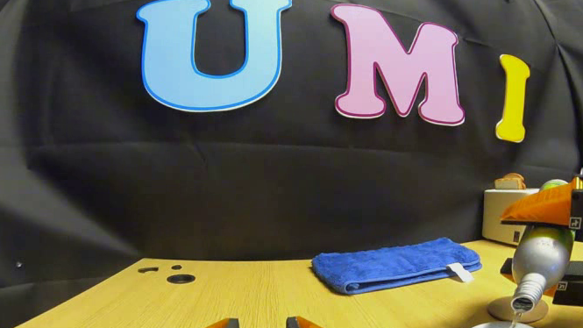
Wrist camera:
Q: Distance of pixel (114, 260) relative to the folded blue towel at pixel (391, 263)?
Options: 60.9 cm | 33.1 cm
A: 60.9 cm
Q: What's the distance to the wooden table at pixel (141, 327) from the camera position?
Options: 24.5 cm | 51.5 cm | 107.9 cm | 11.7 cm
A: 24.5 cm
Q: Identify the one closer to the camera: the folded blue towel at pixel (391, 263) or pixel (135, 280).
Options: the folded blue towel at pixel (391, 263) | pixel (135, 280)
A: pixel (135, 280)
